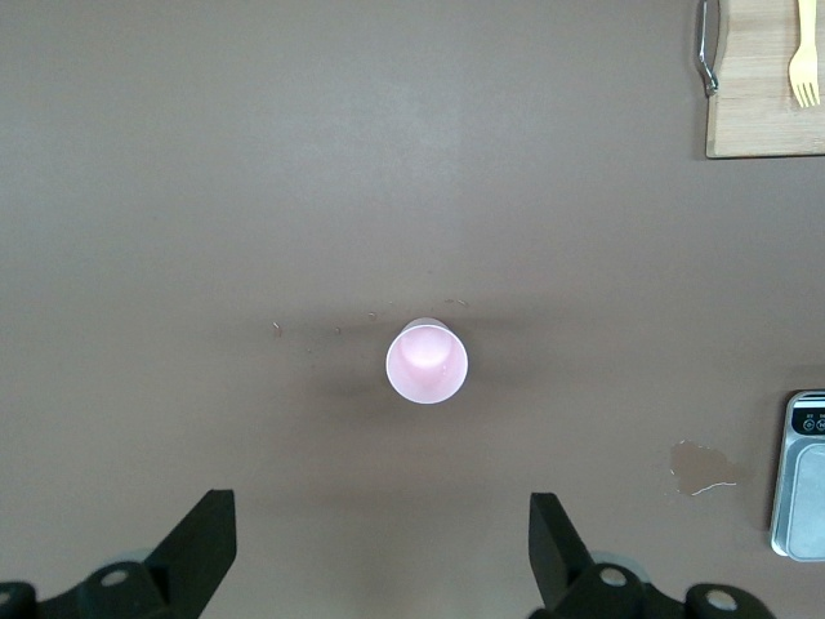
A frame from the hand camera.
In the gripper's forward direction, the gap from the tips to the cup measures 38 centimeters.
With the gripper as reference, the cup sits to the right.
